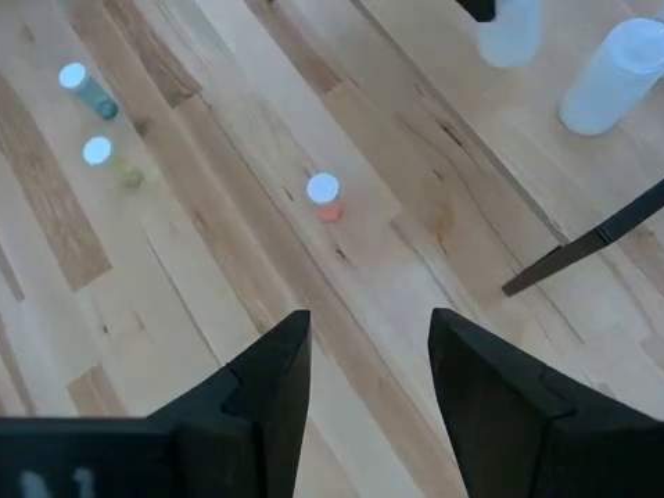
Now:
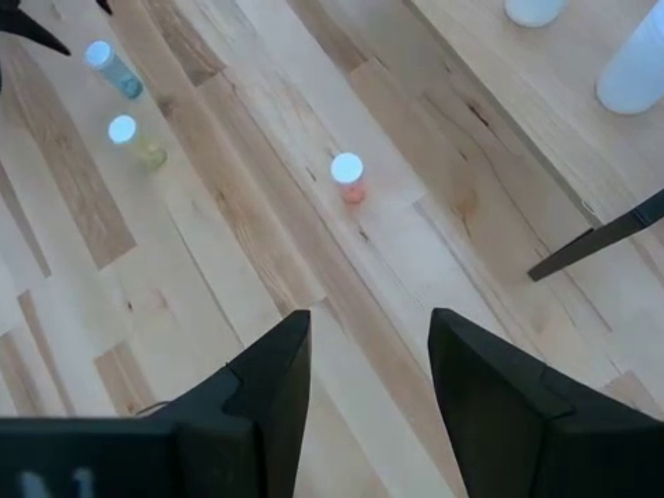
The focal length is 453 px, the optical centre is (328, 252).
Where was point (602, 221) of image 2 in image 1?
[569, 238]
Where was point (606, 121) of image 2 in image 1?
[570, 142]
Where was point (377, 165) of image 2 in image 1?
[353, 185]
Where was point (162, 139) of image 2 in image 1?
[138, 160]
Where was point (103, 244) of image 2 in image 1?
[77, 267]
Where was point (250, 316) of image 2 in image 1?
[229, 338]
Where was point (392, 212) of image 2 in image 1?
[369, 231]
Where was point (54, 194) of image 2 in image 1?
[27, 216]
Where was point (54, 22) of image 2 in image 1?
[28, 44]
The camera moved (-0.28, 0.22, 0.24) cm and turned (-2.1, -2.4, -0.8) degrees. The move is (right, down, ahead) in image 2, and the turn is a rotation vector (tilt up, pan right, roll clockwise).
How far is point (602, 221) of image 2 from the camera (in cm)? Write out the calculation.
Match in image 1: (569, 238)
Lens distortion: small
Corrected for the turn = (569, 238) rotated by (2.1, 2.4, 0.8) degrees = (595, 224)
Parallax in x = 595 − 602 = -7 px, too small to triangulate
Estimated depth ≈ 24.6 cm
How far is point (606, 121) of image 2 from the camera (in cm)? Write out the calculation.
Match in image 1: (570, 142)
Lens distortion: small
Corrected for the turn = (570, 142) rotated by (2.1, 2.4, 0.8) degrees = (599, 125)
Parallax in x = 599 − 606 = -7 px, too small to triangulate
Estimated depth ≈ 25.7 cm
